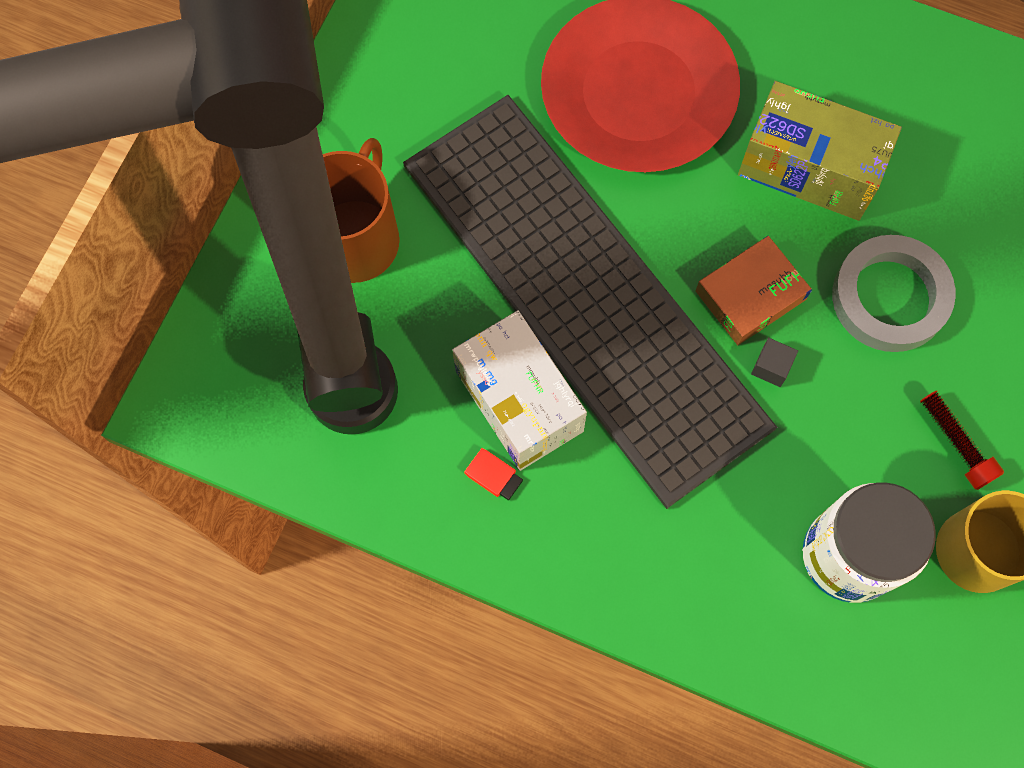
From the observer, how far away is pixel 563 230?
1.25 metres

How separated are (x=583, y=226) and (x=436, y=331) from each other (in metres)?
0.18

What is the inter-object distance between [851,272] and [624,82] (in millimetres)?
305

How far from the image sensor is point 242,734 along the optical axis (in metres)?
2.02

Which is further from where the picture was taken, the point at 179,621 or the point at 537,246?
the point at 179,621

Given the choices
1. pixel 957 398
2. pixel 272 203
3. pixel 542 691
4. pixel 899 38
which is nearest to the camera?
pixel 272 203

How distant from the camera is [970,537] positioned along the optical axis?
117.1cm

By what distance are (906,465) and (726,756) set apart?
95.9 cm

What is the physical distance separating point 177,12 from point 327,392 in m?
1.57

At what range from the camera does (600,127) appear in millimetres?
1297

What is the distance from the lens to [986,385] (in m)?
1.22

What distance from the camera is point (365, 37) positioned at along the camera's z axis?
1.34 m

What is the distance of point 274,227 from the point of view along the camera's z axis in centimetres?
80.5

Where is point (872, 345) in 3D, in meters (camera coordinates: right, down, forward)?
(0.346, -0.037, 1.224)

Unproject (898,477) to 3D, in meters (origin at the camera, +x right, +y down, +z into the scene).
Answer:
(0.362, 0.087, 1.192)

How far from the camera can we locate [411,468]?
1.20m

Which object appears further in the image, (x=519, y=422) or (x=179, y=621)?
(x=179, y=621)

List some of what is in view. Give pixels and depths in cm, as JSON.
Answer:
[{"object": "plug", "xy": [493, 474], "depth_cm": 118.7}, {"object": "bolt", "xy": [962, 443], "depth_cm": 118.1}]
